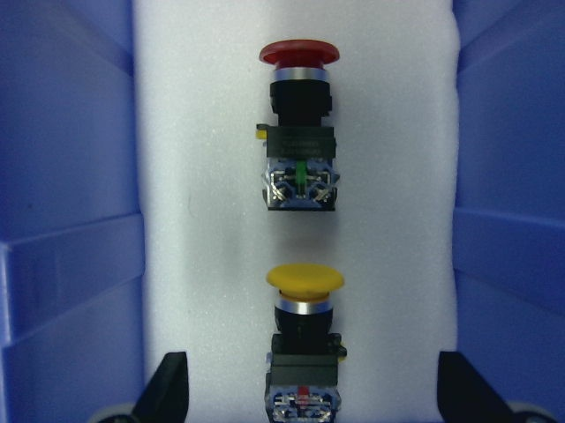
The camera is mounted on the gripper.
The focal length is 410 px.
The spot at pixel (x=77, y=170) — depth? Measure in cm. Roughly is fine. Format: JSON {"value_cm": 16}
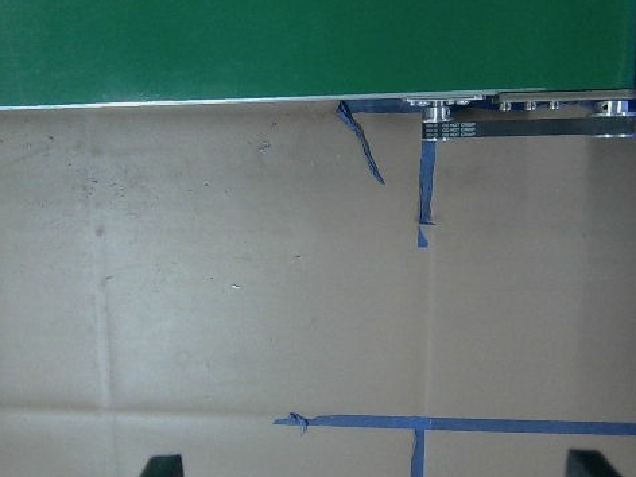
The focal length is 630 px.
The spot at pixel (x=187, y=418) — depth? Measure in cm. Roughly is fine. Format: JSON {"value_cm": 50}
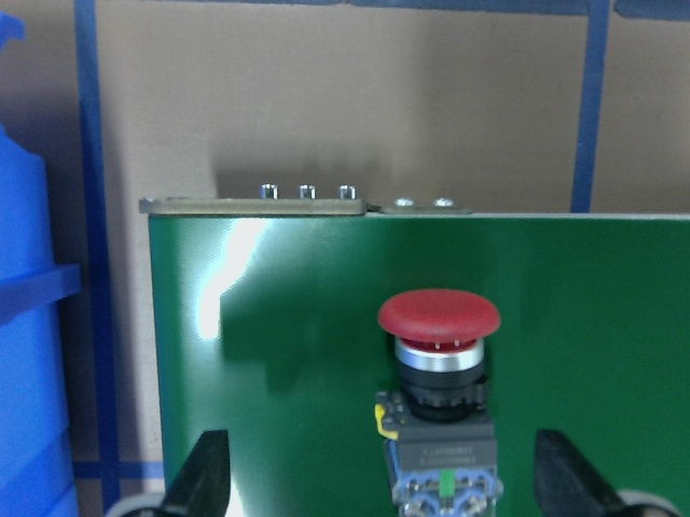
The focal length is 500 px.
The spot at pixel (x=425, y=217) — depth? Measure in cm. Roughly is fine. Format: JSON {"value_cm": 18}
